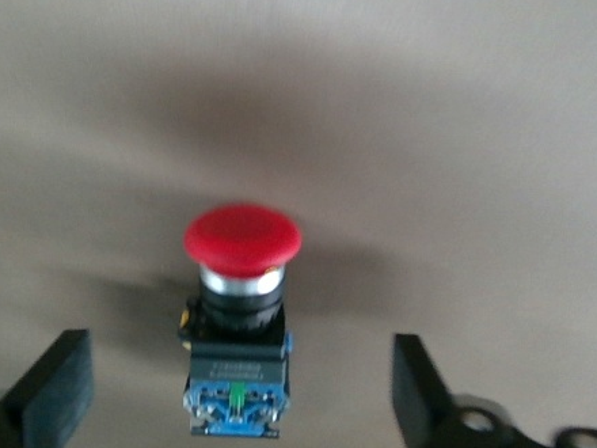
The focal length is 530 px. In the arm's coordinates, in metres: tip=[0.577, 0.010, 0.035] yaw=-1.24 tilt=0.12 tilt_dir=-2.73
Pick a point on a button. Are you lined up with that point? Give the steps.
Button: at (239, 291)
Going straight down, the gripper lands at: (248, 326)
Gap right in the image ≈ -0.003 m
Gap up in the image ≈ 0.014 m
Image right, in the arm's axes = (cos(yaw), sin(yaw)) = (cos(-1.24), sin(-1.24)) = (0.325, -0.946)
Image up, in the arm's axes = (-sin(yaw), cos(yaw)) = (0.946, 0.325)
Move = gap right * image right + gap up * image up = -0.003 * (0.325, -0.946) + 0.014 * (0.946, 0.325) = (0.012, 0.007) m
Goal = tip + move = (0.577, 0.010) + (0.012, 0.007) = (0.589, 0.017) m
Distance to move = sqrt(0.012^2 + 0.007^2) = 0.014 m
Lined up (within 0.02 m)? 0.014 < 0.02, so yes
